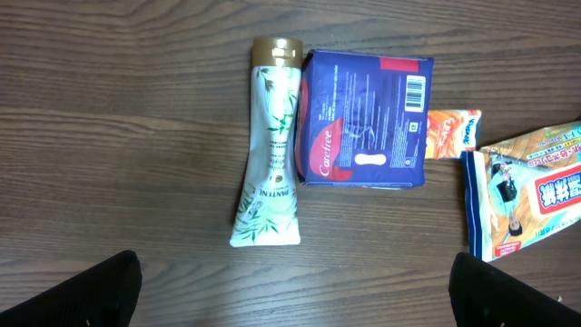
Does nudging the snack packet at (523,171) toward the left edge of the picture mean closing in on the blue pack sideways?
A) no B) yes
=> B
Which way would a fan aimed from the snack packet at (523,171) at the blue pack push the air, left or right as seen by the camera?
A) left B) right
=> A
